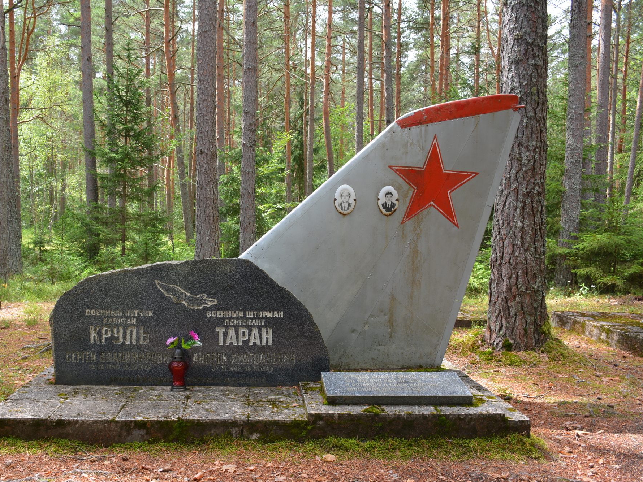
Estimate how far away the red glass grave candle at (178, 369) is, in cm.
369.3
